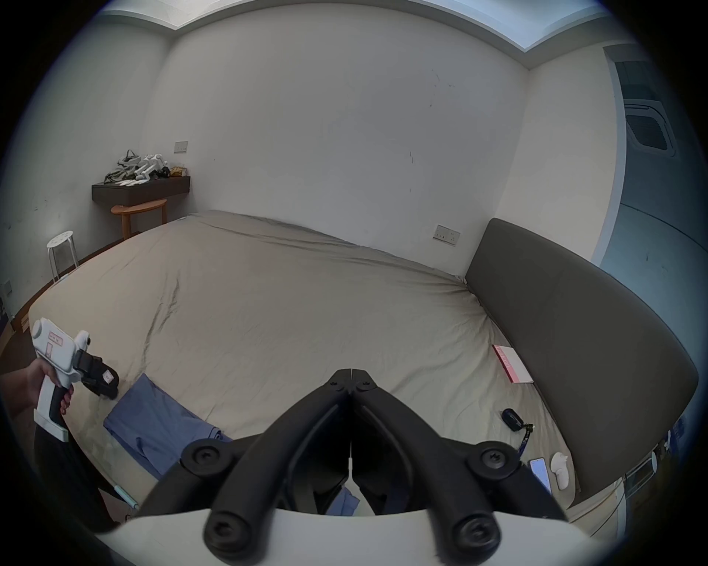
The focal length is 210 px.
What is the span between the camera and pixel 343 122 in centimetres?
104.1

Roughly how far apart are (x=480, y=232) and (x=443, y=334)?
0.942m

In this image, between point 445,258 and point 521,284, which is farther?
point 445,258

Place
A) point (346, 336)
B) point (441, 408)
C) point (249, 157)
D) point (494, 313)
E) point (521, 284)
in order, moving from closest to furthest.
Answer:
point (441, 408), point (346, 336), point (521, 284), point (494, 313), point (249, 157)

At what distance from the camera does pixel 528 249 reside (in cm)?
78.8

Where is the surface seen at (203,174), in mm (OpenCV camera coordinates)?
(-1172, -848, 1206)

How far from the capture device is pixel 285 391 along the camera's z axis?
395 millimetres

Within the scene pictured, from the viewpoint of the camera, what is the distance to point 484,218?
1222mm

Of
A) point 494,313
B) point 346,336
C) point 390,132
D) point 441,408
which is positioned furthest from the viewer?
point 390,132

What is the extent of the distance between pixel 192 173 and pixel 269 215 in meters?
0.830

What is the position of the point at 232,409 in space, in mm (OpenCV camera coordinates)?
(-239, 248, 315)

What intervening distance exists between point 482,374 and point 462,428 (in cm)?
25.4

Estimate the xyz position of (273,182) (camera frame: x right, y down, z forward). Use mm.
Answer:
(-548, -680, 1238)

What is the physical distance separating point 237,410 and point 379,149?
1381 millimetres

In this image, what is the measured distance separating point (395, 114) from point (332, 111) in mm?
394

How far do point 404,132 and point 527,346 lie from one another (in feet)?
4.339

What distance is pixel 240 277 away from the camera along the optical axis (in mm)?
707

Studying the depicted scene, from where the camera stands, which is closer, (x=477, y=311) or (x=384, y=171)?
(x=477, y=311)

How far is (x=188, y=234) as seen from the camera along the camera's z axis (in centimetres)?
88.3

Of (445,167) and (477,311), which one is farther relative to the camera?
(445,167)

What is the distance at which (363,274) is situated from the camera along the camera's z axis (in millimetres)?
1011

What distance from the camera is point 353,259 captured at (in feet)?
3.715

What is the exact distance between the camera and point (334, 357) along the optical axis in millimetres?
523
